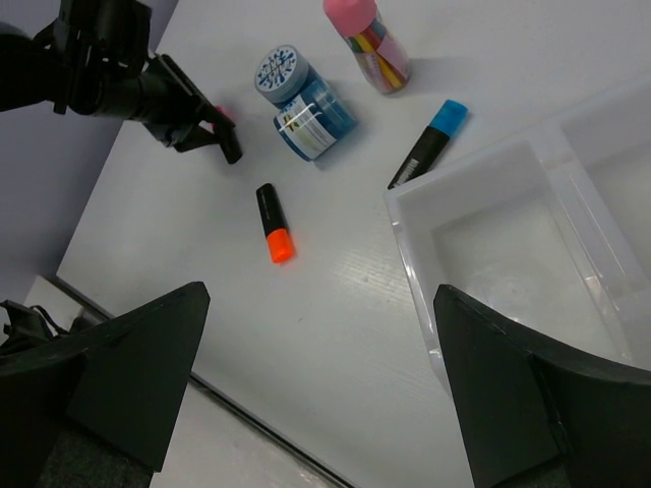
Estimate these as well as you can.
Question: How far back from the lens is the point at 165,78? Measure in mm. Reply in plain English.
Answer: It's 466mm away.

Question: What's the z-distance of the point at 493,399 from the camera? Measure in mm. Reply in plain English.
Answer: I'd estimate 94mm.

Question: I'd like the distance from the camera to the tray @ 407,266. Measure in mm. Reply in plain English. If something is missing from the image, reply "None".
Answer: It's 289mm away.

